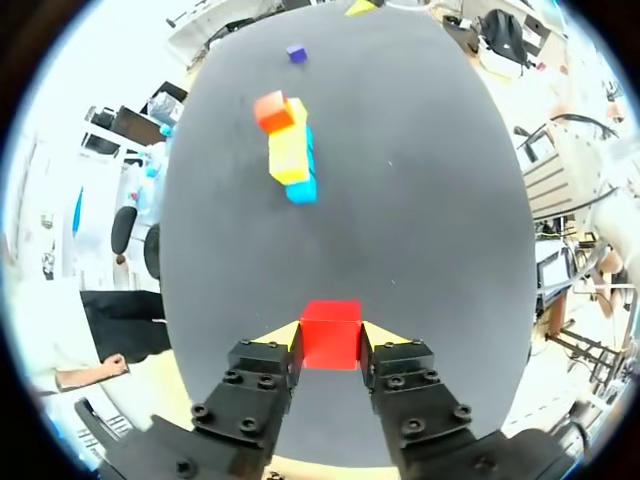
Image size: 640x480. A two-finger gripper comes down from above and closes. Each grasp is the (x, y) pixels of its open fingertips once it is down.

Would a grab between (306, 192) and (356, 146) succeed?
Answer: No

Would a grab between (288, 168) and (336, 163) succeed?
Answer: No

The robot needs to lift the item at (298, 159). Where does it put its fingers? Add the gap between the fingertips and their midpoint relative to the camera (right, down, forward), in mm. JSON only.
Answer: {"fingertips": [[260, 141], [307, 127]], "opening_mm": 53, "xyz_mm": [-48, -113, 191]}

